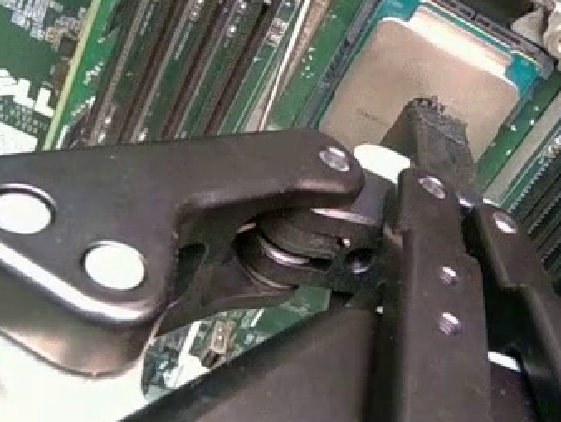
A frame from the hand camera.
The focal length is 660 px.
- please estimate depth for the spot at pixel column 508, row 198
Answer in centimeters. Just the number.
= 18.9
- I need to know: is the spot at pixel column 550, row 100 nearer the camera than the spot at pixel column 284, row 279 is? (yes/no)
= No.
- What is the depth separation between the spot at pixel column 266, row 409 and the spot at pixel column 498, row 363, the farther of the two, in centimeters? Just the number.
= 2.5
- Between the spot at pixel column 266, row 409 and the spot at pixel column 367, row 233, how far is it, in centimeters? Just the number.
= 5.1
- The spot at pixel column 88, row 152 and the spot at pixel column 367, row 233: which of them is farther from the lens?
= spot at pixel column 367, row 233
